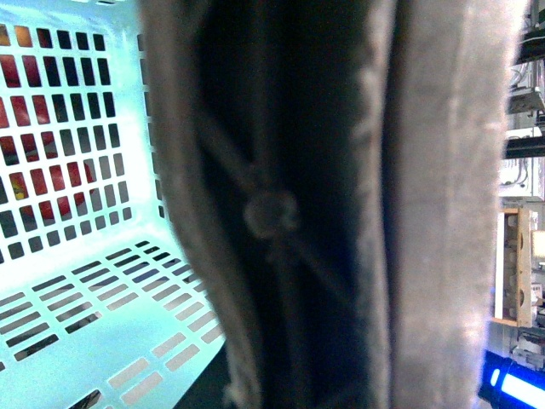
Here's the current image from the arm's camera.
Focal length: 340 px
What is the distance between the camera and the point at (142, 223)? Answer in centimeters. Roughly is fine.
34 cm

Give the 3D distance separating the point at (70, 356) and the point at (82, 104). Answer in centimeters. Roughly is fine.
19 cm

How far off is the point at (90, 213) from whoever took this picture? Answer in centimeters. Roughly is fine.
31 cm

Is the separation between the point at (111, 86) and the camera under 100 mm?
Nope

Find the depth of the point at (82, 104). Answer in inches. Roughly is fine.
11 in

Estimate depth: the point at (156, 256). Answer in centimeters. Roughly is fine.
32 cm

